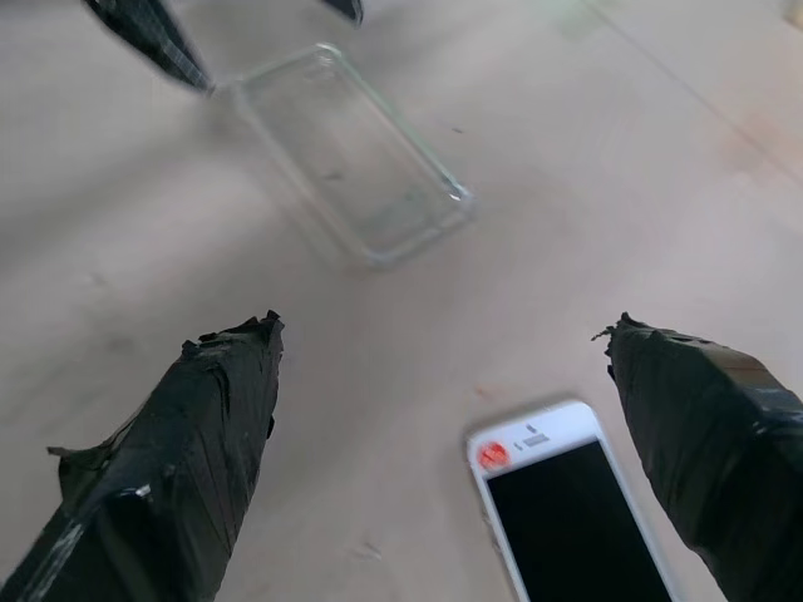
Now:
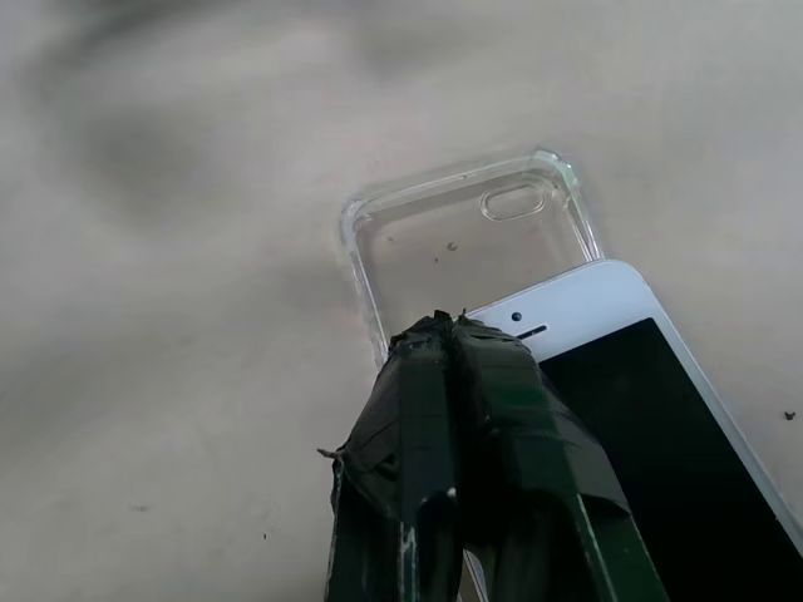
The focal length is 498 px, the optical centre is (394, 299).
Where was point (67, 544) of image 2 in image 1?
[140, 234]
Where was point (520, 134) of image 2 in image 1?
[304, 47]
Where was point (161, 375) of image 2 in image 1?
[162, 166]
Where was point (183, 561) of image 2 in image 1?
[198, 227]
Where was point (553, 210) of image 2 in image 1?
[327, 74]
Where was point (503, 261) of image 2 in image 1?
[310, 98]
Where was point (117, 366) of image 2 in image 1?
[138, 167]
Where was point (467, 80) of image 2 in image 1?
[272, 28]
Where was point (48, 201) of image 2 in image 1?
[71, 109]
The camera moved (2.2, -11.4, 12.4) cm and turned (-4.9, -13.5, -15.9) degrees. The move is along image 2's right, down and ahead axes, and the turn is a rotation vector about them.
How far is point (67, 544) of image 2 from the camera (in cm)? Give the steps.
Match in image 1: (140, 234)
Lens distortion: small
With the camera's turn undone = (140, 234) rotated by (4.9, 13.5, 15.9) degrees = (300, 150)
Disparity in y = 150 - 544 = -394 px
Pixels from centre = 150 - 299 = -149 px
Depth = (focal length * move down - pixels from centre * move ahead) / disparity = (498 * (-11.4) - (-149) * 12.4) / (-394) = (-5677.2 - (-1847.6)) / (-394) = -3829.6 / (-394) = 9.7 cm
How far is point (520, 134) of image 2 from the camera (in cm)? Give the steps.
Match in image 1: (304, 47)
Lens distortion: small
With the camera's turn undone = (304, 47) rotated by (4.9, 13.5, 15.9) degrees = (502, -9)
Disparity in y = -9 - 134 = -143 px
Pixels from centre = -9 - 299 = -308 px
Depth = (focal length * move down - pixels from centre * move ahead) / disparity = (498 * (-11.4) - (-308) * 12.4) / (-143) = (-5677.2 - (-3819.2)) / (-143) = -1858 / (-143) = 13.0 cm
